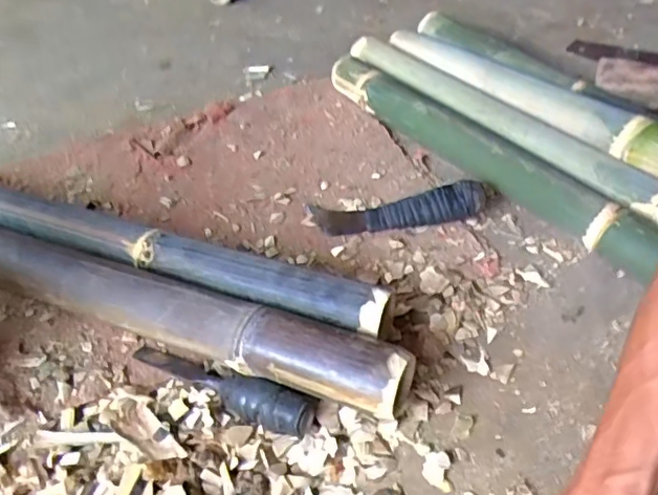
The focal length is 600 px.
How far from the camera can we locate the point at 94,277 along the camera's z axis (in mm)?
591

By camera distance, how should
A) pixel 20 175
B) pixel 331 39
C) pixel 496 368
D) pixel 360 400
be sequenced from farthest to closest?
pixel 331 39 > pixel 20 175 > pixel 496 368 > pixel 360 400

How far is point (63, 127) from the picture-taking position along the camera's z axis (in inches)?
36.56

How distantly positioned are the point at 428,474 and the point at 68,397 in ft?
1.09

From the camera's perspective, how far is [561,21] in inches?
38.55

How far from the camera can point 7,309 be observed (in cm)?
64.8

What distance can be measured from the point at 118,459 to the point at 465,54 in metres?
0.67

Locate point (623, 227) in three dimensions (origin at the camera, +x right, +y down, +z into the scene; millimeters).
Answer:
(294, -20, 597)

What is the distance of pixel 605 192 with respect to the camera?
0.63 metres

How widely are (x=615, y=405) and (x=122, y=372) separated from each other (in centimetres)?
43.1

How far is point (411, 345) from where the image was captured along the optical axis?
22.46 inches

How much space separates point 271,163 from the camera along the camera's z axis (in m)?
0.81

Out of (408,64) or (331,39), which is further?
(331,39)

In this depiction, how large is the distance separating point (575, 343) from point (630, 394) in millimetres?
230

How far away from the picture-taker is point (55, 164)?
0.84 meters

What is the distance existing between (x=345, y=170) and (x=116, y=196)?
0.979 ft

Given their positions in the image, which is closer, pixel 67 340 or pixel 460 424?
pixel 460 424

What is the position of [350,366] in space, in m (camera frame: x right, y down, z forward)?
(0.018, 0.097, 0.488)

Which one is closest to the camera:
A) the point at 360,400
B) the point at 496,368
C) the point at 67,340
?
the point at 360,400

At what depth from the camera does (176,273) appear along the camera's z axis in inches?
23.68

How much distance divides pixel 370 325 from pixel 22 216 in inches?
16.89

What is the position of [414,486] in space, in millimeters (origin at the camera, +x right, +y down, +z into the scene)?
(69, 193, 485)

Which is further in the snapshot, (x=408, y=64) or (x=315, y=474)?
(x=408, y=64)
